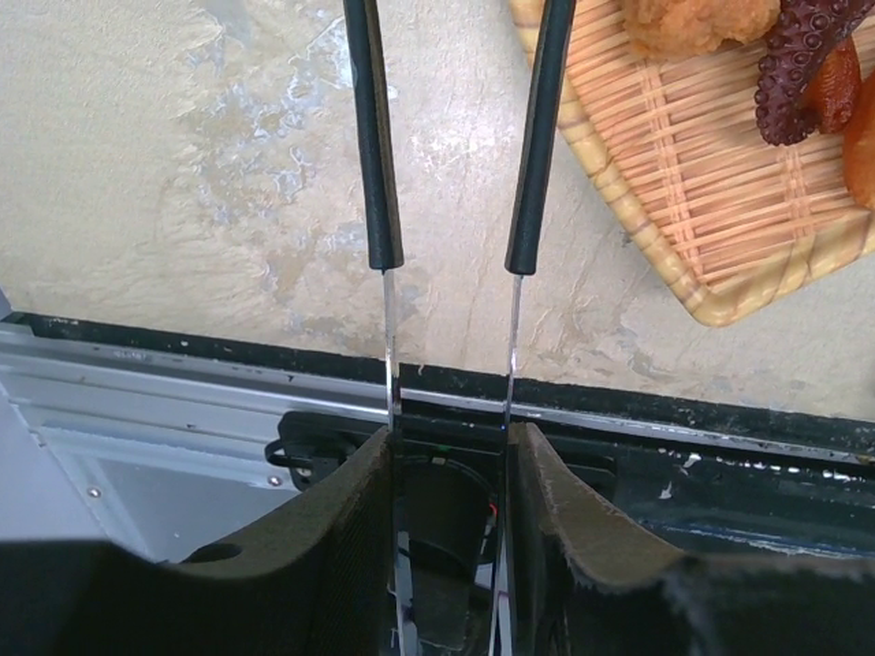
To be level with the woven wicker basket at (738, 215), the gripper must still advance 8.8 centimetres.
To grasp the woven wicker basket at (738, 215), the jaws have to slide right.
